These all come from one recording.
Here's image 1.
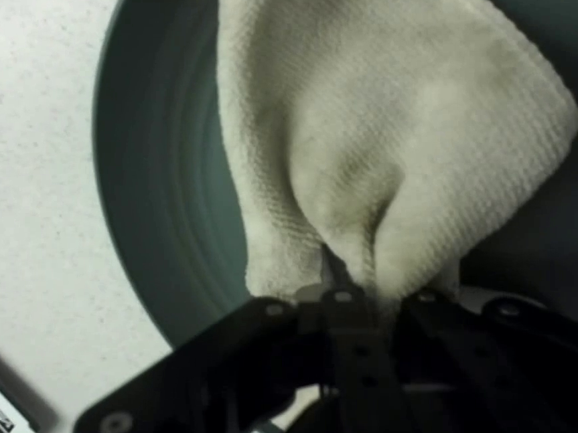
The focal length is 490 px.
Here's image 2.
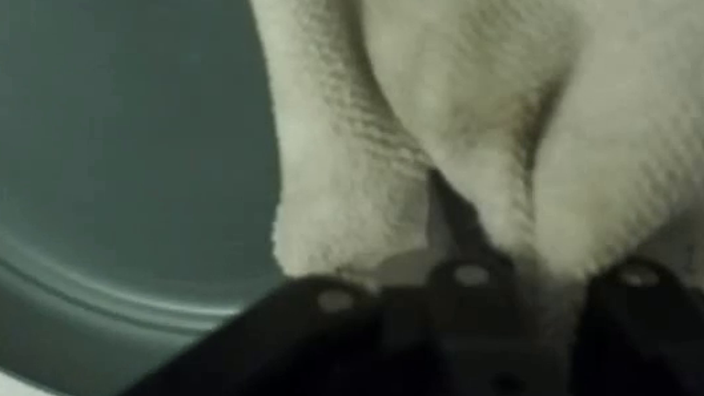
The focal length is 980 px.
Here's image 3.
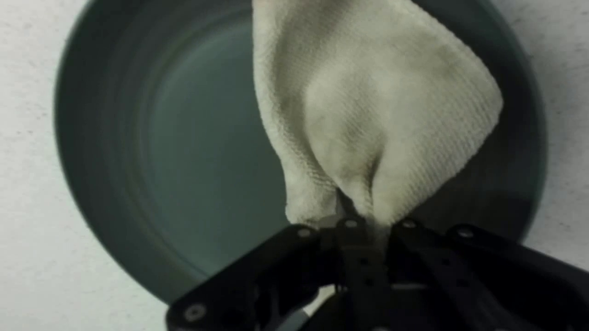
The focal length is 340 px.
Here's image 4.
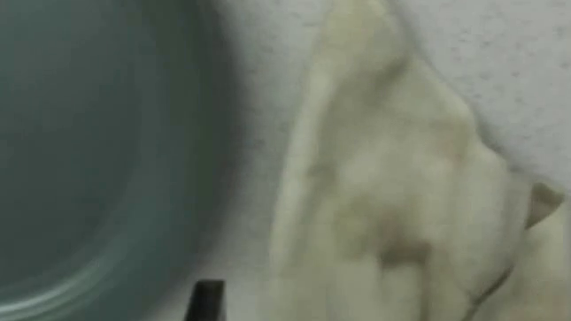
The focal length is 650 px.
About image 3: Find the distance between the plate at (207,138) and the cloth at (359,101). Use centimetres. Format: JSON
{"result_cm": 9.9}

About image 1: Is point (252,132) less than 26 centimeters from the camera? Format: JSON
{"result": true}

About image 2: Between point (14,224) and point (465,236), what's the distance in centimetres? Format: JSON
{"result_cm": 21.7}

